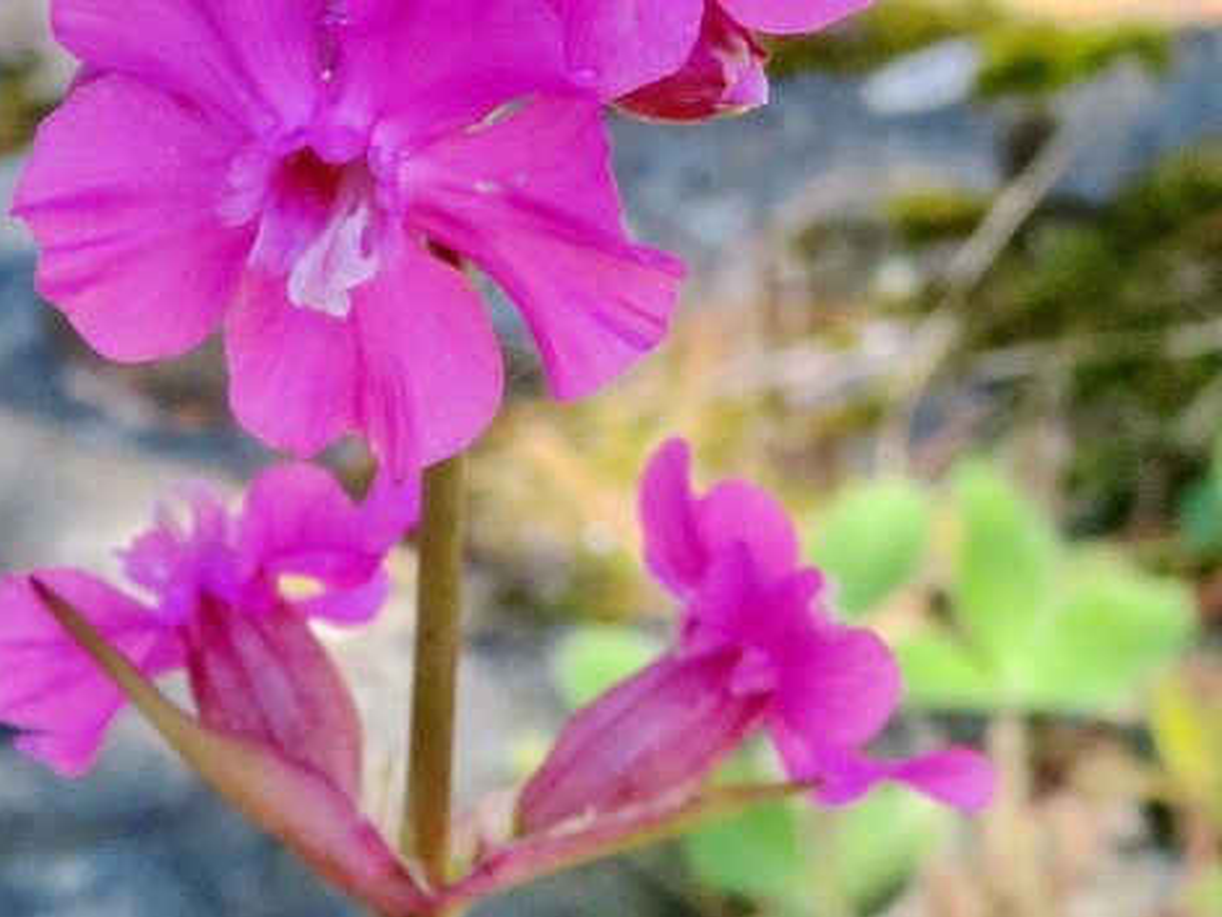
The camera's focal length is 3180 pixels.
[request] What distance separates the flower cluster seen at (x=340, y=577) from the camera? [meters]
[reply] In this image, the depth of the flower cluster seen at (x=340, y=577) is roughly 0.116m.
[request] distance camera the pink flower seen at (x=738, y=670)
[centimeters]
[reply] From the viewpoint of this photo, the pink flower seen at (x=738, y=670) is 11.5cm away.
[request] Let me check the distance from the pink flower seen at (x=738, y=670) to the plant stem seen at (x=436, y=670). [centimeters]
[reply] The plant stem seen at (x=436, y=670) lies at a distance from the pink flower seen at (x=738, y=670) of about 1.5cm.
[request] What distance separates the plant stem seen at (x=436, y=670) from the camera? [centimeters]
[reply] The plant stem seen at (x=436, y=670) appears at a camera distance of 10.5cm.
